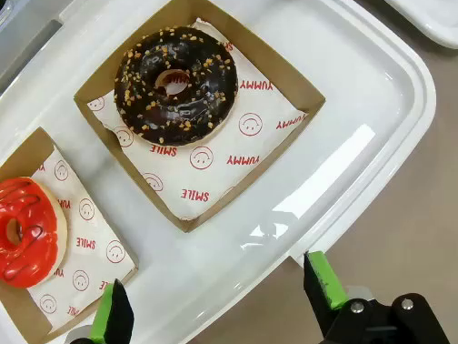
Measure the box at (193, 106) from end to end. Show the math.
Real size ≈ 13.7 cm
Edge pixels: (128, 172), (260, 40)
Size in the image = √((260 - 128)² + (172 - 40)²) = 187 px
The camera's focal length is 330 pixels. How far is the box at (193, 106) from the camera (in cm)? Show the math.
Depth = focal length × real size / size in the image = 330 × 13.7 / 187 = 24.2 cm
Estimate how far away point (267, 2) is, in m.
0.247
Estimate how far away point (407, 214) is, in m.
0.212
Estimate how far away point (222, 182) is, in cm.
23.9
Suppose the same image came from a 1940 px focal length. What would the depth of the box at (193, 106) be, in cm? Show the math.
Depth = focal length × real size / size in the image = 1940 × 13.7 / 187 = 142.1 cm
